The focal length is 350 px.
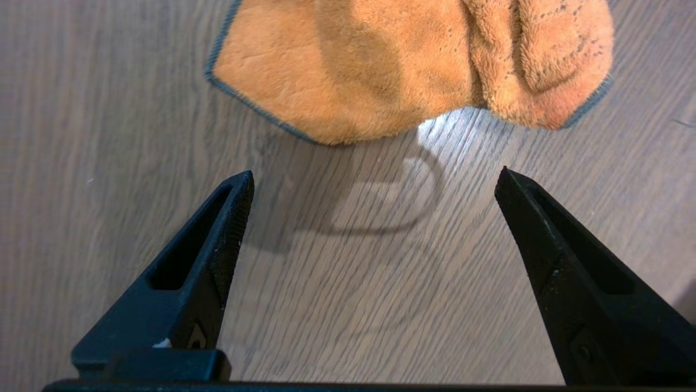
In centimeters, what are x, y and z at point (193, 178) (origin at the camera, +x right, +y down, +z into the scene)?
(-11.5, -1.0, 25.9)

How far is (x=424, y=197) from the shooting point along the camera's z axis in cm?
26.7

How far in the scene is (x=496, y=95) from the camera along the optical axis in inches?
8.34

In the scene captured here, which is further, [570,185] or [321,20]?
[570,185]

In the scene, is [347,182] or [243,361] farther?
[243,361]

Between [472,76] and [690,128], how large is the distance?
0.178 m

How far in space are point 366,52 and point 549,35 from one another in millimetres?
100

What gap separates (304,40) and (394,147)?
94mm

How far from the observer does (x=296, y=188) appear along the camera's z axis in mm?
262

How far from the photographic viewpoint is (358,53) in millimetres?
211

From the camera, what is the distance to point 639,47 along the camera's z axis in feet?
0.770

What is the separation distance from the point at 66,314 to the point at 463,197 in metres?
0.348

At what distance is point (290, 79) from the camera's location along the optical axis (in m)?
0.231

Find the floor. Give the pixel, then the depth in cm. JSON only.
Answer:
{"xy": [353, 305], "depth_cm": 29.7}

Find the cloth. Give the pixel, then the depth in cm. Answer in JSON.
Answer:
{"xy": [380, 71], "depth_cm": 21.4}

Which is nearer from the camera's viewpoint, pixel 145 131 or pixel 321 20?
pixel 321 20

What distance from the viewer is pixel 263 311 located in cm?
29.7

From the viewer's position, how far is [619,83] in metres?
0.242

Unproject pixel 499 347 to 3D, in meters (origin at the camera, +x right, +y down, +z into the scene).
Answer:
(0.138, 0.142, 0.314)
